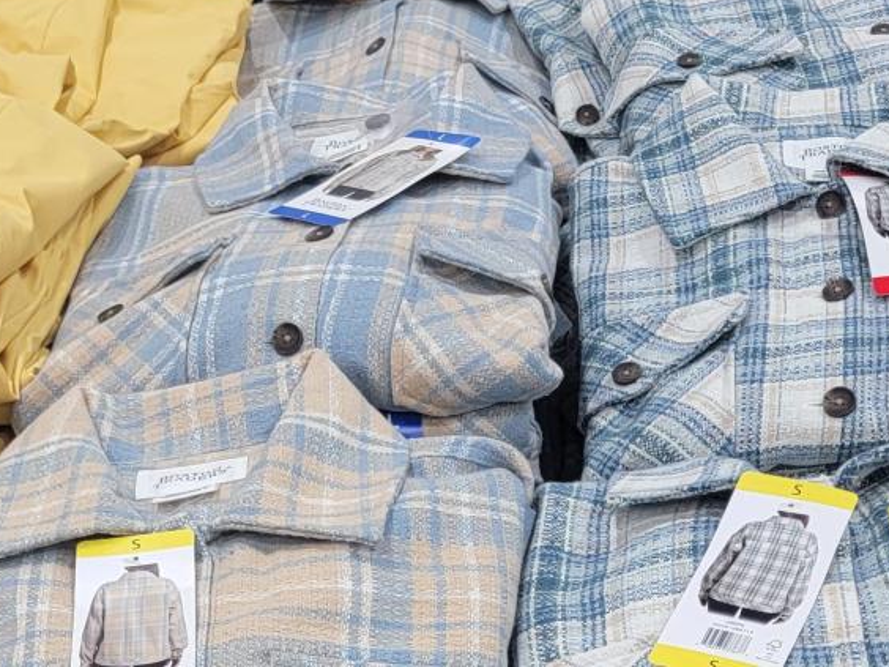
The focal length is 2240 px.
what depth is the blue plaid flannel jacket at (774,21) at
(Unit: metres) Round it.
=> The estimated depth of the blue plaid flannel jacket at (774,21) from the camera is 1.43 m.
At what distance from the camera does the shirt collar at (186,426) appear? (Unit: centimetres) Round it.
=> In camera coordinates, the shirt collar at (186,426) has a depth of 112 cm.
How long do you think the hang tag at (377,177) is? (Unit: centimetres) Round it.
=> The estimate for the length of the hang tag at (377,177) is 12 cm.
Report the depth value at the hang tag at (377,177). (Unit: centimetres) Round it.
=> The depth of the hang tag at (377,177) is 125 cm.
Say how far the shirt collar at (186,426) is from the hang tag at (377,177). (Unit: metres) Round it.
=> The segment joining the shirt collar at (186,426) and the hang tag at (377,177) has a length of 0.20 m.
